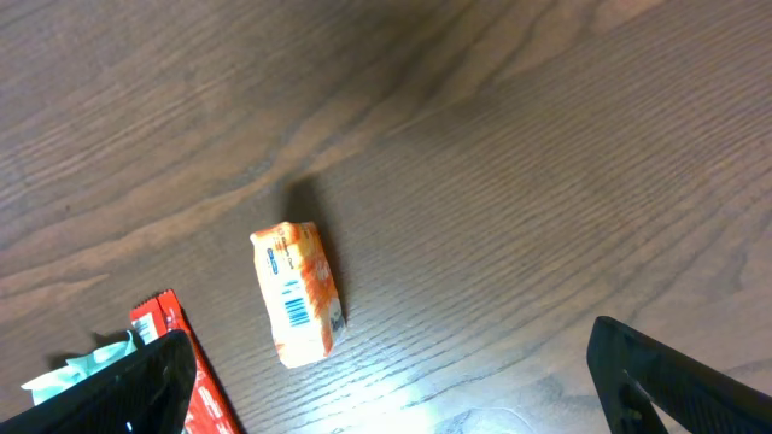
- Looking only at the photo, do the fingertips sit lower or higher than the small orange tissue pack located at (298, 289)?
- The fingertips are lower in the photo.
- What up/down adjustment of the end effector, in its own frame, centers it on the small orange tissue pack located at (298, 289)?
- Go 1.9 inches down.
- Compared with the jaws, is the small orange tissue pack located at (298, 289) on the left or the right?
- The small orange tissue pack located at (298, 289)? left.
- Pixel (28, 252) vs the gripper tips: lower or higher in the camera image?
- Pixel (28, 252) is higher in the camera image.
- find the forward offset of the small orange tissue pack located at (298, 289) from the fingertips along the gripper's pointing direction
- Around 3.8 inches to go.
